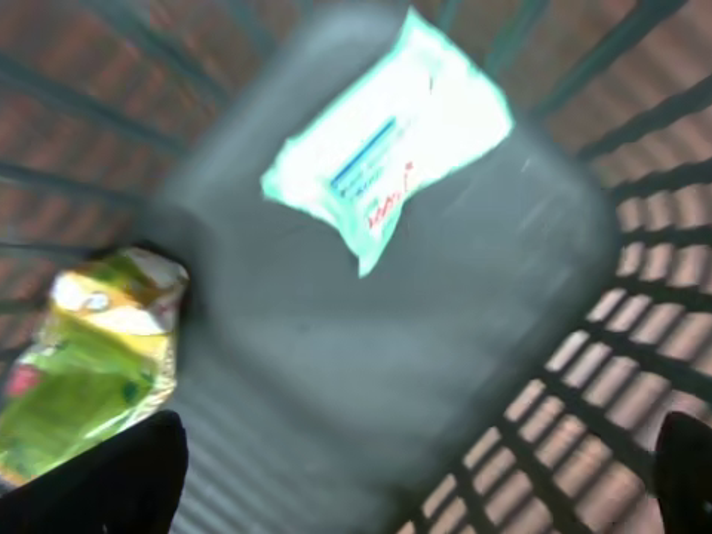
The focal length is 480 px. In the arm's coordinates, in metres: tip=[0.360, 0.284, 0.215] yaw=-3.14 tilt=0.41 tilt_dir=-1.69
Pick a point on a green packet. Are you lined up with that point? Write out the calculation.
Green packet: at (85, 364)
Going straight down, the gripper lands at: (393, 310)
Error right in the picture ≈ -0.159 m
Error up in the picture ≈ -0.025 m
Picture right, in the arm's axes = (cos(yaw), sin(yaw)) = (cos(-3.14), sin(-3.14)) = (-1.000, -0.002)
Picture up, in the arm's axes = (-sin(yaw), cos(yaw)) = (0.002, -1.000)
Move = error right · picture right + error up · picture up = -0.159 · (-1.000, -0.002) + (-0.025) · (0.002, -1.000) = (0.159, 0.025) m
Goal = tip + move = (0.360, 0.284) + (0.159, 0.025) = (0.519, 0.309) m
Distance to move = √(0.159² + 0.025²) = 0.161 m
Lined up (within 0.02 m)? 0.161 ≥ 0.02, so no
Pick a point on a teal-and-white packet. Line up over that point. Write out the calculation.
Teal-and-white packet: at (380, 134)
Going straight down, the gripper lands at: (393, 310)
Error right in the picture ≈ -0.008 m
Error up in the picture ≈ 0.099 m
Picture right, in the arm's axes = (cos(yaw), sin(yaw)) = (cos(-3.14), sin(-3.14)) = (-1.000, -0.002)
Picture up, in the arm's axes = (-sin(yaw), cos(yaw)) = (0.002, -1.000)
Move = error right · picture right + error up · picture up = -0.008 · (-1.000, -0.002) + 0.099 · (0.002, -1.000) = (0.008, -0.099) m
Goal = tip + move = (0.360, 0.284) + (0.008, -0.099) = (0.368, 0.185) m
Distance to move = √(0.008² + (-0.099)²) = 0.099 m
Lined up to begin with (within 0.02 m)? 0.099 ≥ 0.02, so no
